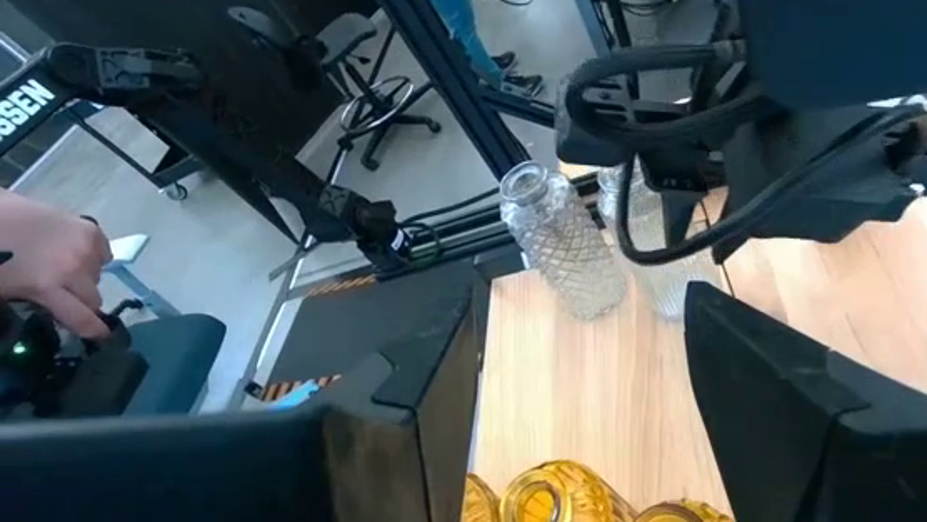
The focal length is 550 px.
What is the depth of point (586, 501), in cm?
26.6
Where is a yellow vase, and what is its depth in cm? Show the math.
Pixel: (557, 494)
Opposite edges: (506, 492), (616, 492)
Size in pixels = 616 − 506 = 110 px
Real size ≈ 5.7 cm
Distance = focal length × real size / size in pixels = 550 × 5.7 / 110 = 28.5 cm
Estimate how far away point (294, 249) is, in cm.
248.8
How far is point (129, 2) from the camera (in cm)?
211.3
